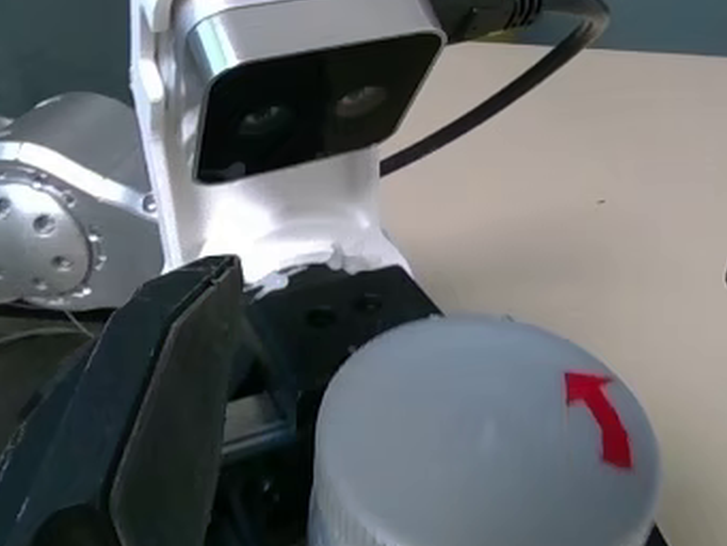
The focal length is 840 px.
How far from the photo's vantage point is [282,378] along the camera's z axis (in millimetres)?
163

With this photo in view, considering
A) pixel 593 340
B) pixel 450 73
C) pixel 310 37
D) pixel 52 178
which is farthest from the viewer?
pixel 450 73

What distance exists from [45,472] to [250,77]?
87 mm

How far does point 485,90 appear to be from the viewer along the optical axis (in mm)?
610

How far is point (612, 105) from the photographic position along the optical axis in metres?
0.593

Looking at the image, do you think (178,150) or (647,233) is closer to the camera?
(178,150)

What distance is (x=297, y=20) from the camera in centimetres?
14.9

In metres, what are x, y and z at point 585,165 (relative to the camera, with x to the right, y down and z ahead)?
(0.142, -0.069, 0.526)

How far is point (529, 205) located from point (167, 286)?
1.318 ft

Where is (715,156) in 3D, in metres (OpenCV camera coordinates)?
(0.232, -0.077, 0.534)

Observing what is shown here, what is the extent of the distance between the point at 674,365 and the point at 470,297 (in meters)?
0.104

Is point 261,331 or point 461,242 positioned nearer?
point 261,331

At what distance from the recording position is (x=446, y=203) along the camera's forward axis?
493 millimetres

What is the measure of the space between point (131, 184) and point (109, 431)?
0.177m

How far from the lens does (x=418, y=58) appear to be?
0.164 metres

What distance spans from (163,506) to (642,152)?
503 millimetres

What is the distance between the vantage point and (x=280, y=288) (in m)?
0.186

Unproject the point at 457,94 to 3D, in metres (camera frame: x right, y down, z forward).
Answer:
(0.069, -0.130, 0.606)

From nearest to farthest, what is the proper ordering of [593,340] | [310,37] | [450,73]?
[310,37] < [593,340] < [450,73]

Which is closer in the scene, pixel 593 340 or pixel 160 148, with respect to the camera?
pixel 160 148

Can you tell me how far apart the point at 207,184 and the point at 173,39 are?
34 mm

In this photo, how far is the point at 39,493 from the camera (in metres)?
0.078

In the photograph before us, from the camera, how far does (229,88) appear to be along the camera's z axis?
0.149 m
